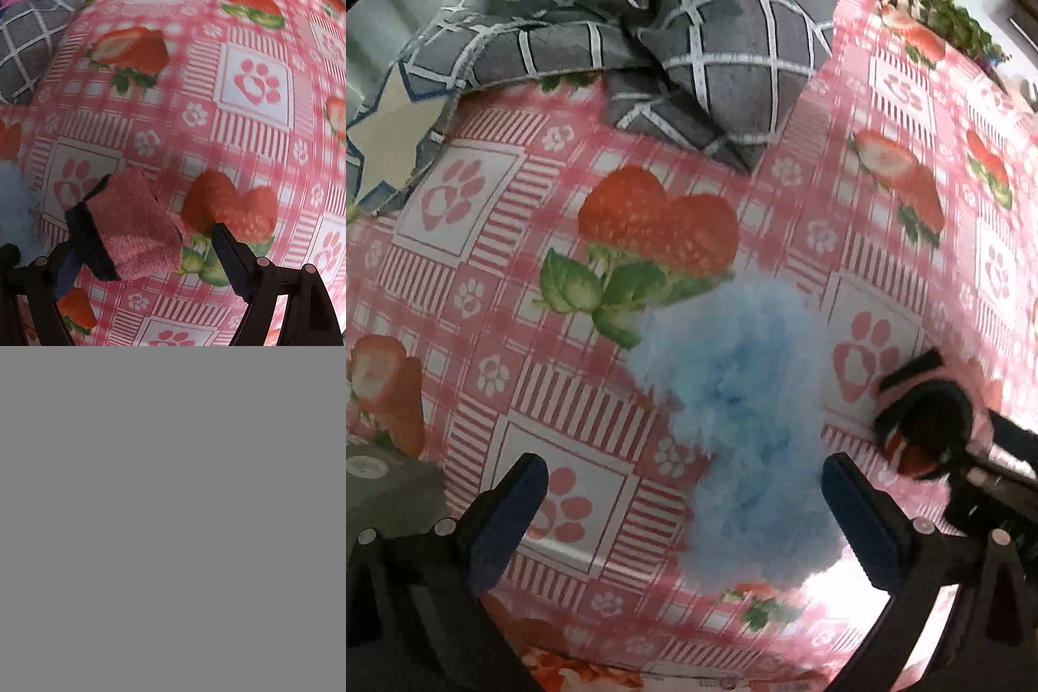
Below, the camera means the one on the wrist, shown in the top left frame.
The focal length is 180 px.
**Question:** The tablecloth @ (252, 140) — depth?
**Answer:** approximately 0.125 m

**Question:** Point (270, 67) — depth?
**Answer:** approximately 0.127 m

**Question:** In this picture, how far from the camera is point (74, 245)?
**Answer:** approximately 0.085 m

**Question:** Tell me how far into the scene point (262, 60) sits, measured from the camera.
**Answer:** approximately 0.128 m

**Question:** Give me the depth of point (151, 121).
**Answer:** approximately 0.129 m

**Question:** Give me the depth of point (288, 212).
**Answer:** approximately 0.120 m

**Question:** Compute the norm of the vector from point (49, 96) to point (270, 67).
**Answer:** approximately 0.214 m

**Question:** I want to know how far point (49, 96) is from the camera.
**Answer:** approximately 0.136 m

